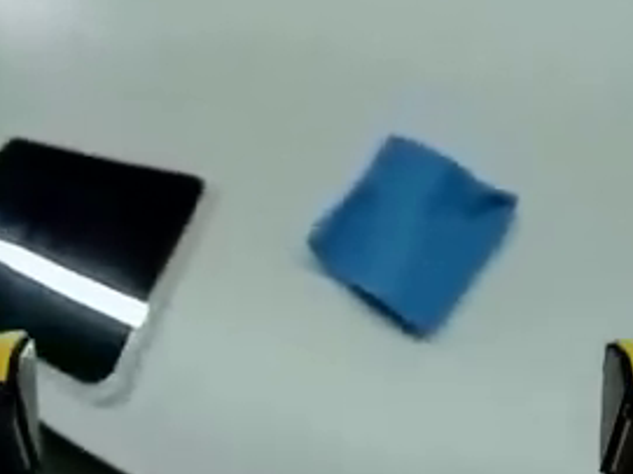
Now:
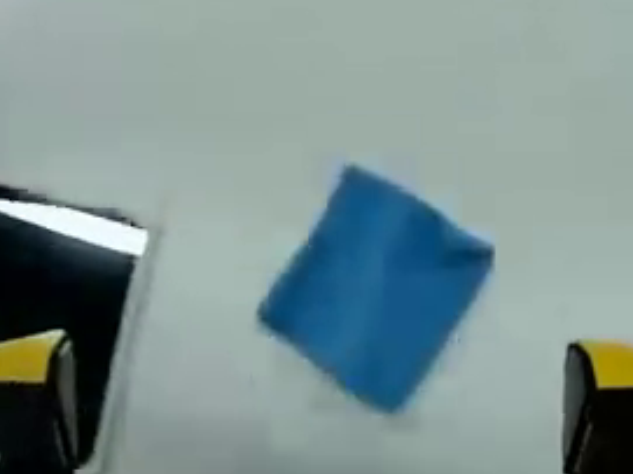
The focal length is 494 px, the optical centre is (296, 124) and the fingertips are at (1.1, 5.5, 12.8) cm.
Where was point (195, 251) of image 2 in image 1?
[245, 201]
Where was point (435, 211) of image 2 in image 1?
[467, 170]
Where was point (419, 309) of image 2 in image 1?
[452, 248]
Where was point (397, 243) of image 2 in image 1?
[433, 195]
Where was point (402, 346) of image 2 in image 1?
[436, 279]
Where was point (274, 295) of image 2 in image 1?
[321, 227]
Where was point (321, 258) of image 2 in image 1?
[363, 201]
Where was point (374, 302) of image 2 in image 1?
[412, 241]
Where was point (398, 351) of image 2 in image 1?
[432, 283]
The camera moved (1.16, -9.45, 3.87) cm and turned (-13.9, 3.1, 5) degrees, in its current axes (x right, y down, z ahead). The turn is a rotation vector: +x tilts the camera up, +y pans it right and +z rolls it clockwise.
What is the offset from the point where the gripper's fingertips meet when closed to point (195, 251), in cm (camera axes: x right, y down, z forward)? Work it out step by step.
Match in image 1: (245, 201)
Lens distortion: small
With the camera's turn undone = (245, 201) rotated by (13.9, -3.1, -5) degrees = (220, 86)
Disparity in y = 86 − 251 = -165 px
Pixels from centre = 86 − 124 = -38 px
Depth = (focal length × move down − pixels from centre × move ahead) / disparity = (494 × (-9.45) − (-38) × 3.87) / (-165) = (-4668.3 − (-147.06)) / (-165) = -4521.24 / (-165) = 27.4 cm
Right of the camera ≈ -5.8 cm
Down from the camera ≈ 7.3 cm
From the fingertips = (right, down, depth) − fingertips = (-5.8, 7.3, 27.4) − (1.1, 5.5, 12.8) = (-6.9, 1.8, 14.6) cm
Is that point where the fingertips would close? no
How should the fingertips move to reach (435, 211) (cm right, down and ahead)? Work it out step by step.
Match in image 1: (467, 170)
Lens distortion: small
With the camera's turn undone = (467, 170) rotated by (13.9, -3.1, -5) degrees = (437, 36)
Disparity in y = 36 − 211 = -175 px
Pixels from centre = 36 − 124 = -88 px
Depth = (focal length × move down − pixels from centre × move ahead) / disparity = (494 × (-9.45) − (-88) × 3.87) / (-175) = (-4668.3 − (-340.56)) / (-175) = -4327.74 / (-175) = 24.7 cm
Right of the camera ≈ 7.2 cm
Down from the camera ≈ 4.5 cm
From the fingertips = (right, down, depth) − fingertips = (7.2, 4.5, 24.7) − (1.1, 5.5, 12.8) = (6.1, -1.0, 11.9) cm
Is that point where the fingertips would close? no
